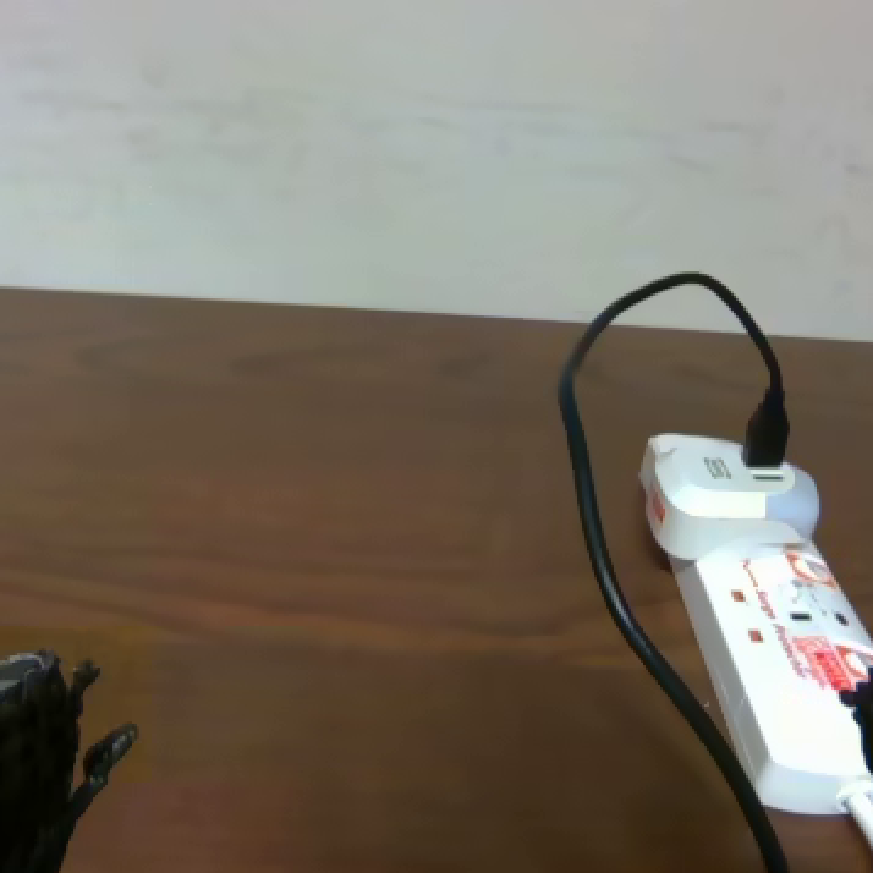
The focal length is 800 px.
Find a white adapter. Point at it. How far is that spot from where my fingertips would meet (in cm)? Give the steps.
Where the fingertips would meet: at (455, 728), depth ≈ 9.5 cm
White adapter: at (788, 646), depth ≈ 30.9 cm
Forward = object depth - fingertip depth = 30.9 - 9.5 = 21.4 cm
Right of the fingertips ≈ 13.0 cm
Down from the fingertips ≈ 4.7 cm
Distance = √(forward² + right² + down²) = √(21.4² + 13.0² + 4.7²) = 25.5 cm
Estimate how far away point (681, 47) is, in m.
0.53
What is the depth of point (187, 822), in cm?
25.6
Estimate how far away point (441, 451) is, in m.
0.46
